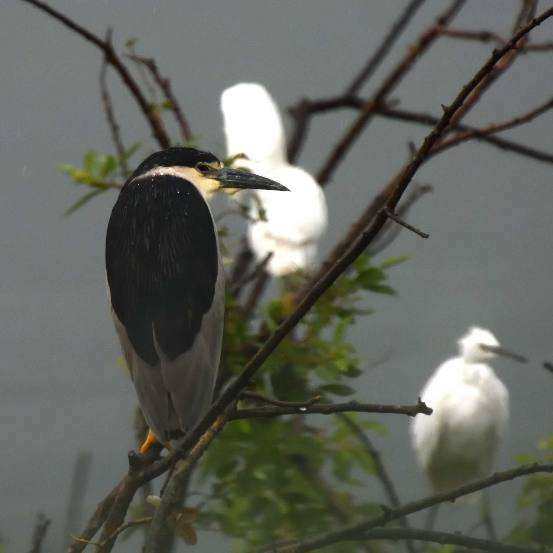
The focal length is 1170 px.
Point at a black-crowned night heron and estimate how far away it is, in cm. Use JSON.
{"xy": [170, 282], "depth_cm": 149.6}
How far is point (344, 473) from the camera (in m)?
1.901
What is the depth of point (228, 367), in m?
1.824
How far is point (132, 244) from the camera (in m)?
1.520
